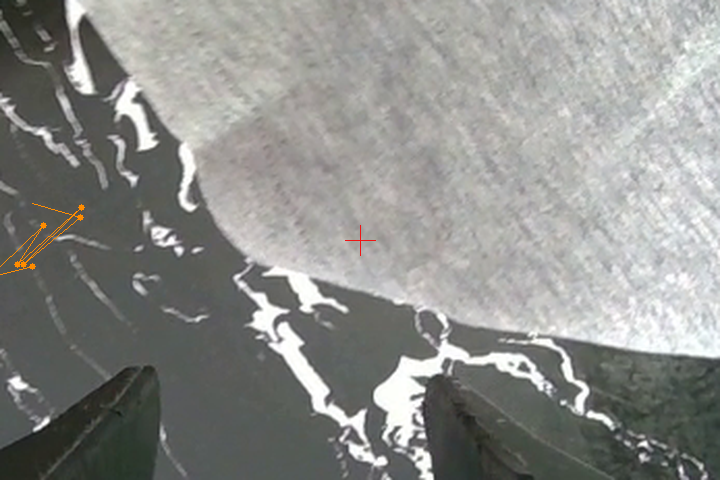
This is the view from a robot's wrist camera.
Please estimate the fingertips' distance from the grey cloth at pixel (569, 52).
3.3 inches
